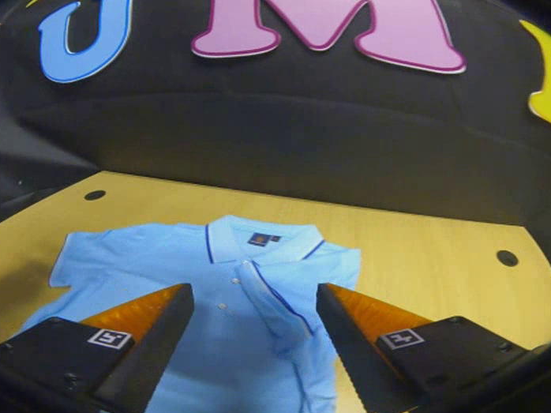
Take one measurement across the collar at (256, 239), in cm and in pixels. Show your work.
True size ≈ 17.8 cm
Edge pixels: (206, 239), (323, 241)
Size in pixels = √((323 - 206)² + (241 - 239)²) = 117 px
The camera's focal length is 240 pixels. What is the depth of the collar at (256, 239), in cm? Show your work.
Distance = focal length × true size / size in pixels = 240 × 17.8 / 117 = 36.5 cm
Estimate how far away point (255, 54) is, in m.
0.264
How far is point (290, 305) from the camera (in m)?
0.247
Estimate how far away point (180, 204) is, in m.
0.455
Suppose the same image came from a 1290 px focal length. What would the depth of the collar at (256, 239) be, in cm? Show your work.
Distance = focal length × true size / size in pixels = 1290 × 17.8 / 117 = 196.3 cm
